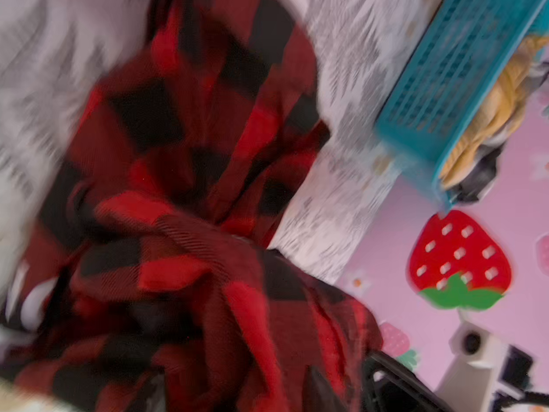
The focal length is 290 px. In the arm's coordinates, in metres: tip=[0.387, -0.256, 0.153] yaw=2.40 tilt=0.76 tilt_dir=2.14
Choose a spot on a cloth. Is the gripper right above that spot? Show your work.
Cloth: pixel (124, 218)
Going straight down, the gripper lands at: (107, 227)
Offset right in the image ≈ 0.007 m
Offset up in the image ≈ 0.007 m
Image right, in the arm's axes = (cos(yaw), sin(yaw)) = (cos(2.40), sin(2.40)) = (-0.737, 0.675)
Image up, in the arm's axes = (-sin(yaw), cos(yaw)) = (-0.675, -0.737)
Move = offset right · image right + offset up · image up = 0.007 · (-0.737, 0.675) + 0.007 · (-0.675, -0.737) = (-0.010, 0.000) m
Goal = tip + move = (0.387, -0.256) + (-0.010, 0.000) = (0.377, -0.256) m
Distance to move = √((-0.010)² + 0.000²) = 0.010 m
Lined up (within 0.02 m)? 0.010 < 0.02, so yes
